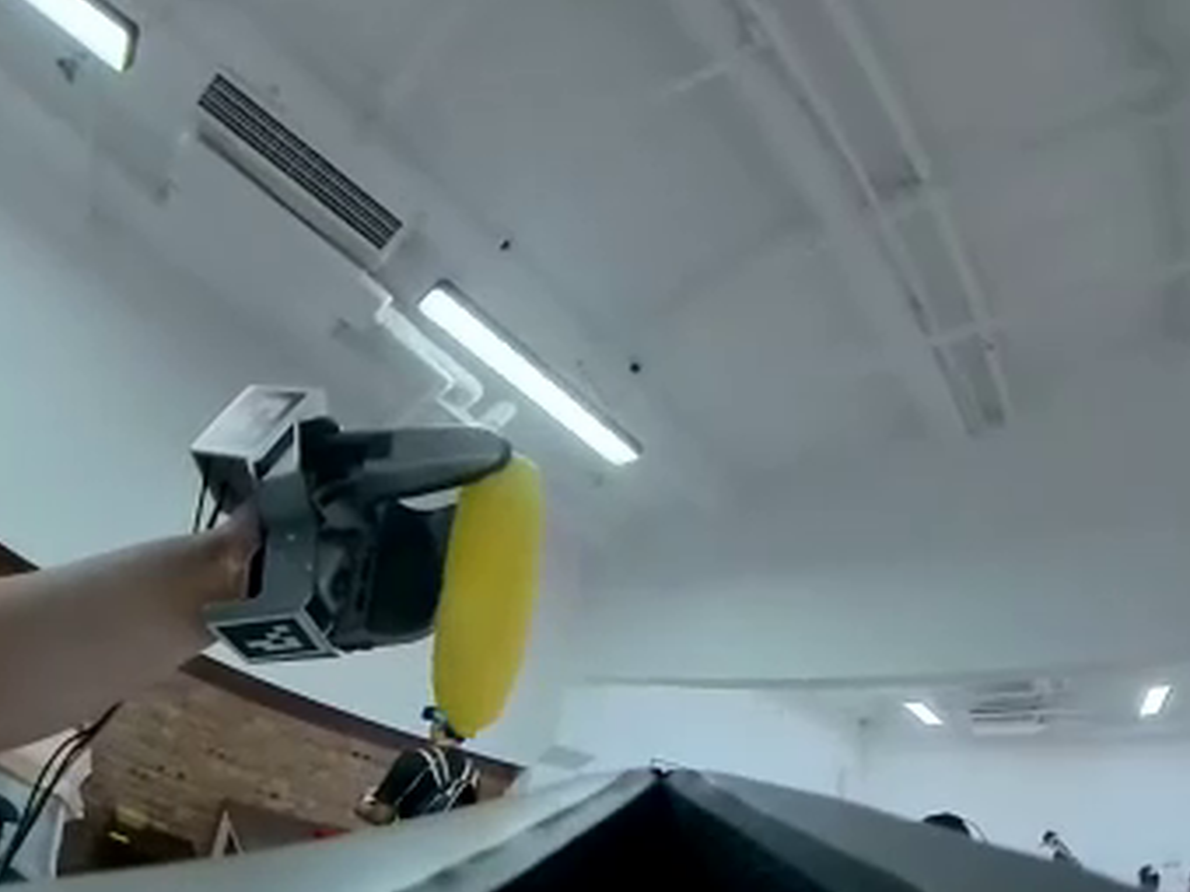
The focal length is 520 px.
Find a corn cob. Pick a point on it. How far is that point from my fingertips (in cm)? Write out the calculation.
Where the fingertips would meet: pixel (642, 752), depth: about 10.7 cm
Corn cob: pixel (488, 589), depth: about 27.3 cm
Forward = object depth - fingertip depth = 27.3 - 10.7 = 16.6 cm
Right of the fingertips: about -9.4 cm
Down from the fingertips: about -0.8 cm
Distance = sqrt(forward^2 + right^2 + down^2) = sqrt(16.6^2 + (-9.4)^2 + (-0.8)^2) = 19.1 cm
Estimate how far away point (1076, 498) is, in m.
2.112
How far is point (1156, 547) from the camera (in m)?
1.794
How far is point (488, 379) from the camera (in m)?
2.724
